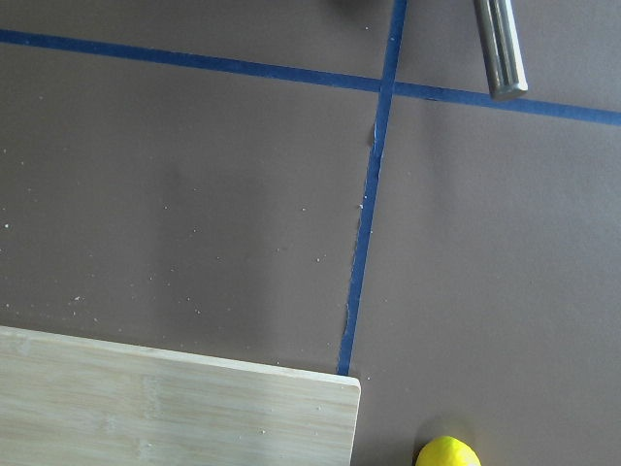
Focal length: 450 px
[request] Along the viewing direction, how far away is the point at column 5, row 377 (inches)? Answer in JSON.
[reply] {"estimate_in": 14.8}
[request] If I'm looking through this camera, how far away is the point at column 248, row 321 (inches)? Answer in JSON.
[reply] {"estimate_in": 14.9}
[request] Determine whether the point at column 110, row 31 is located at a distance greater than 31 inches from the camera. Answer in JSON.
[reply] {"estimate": false}
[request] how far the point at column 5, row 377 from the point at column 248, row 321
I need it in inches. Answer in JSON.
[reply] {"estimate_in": 8.2}
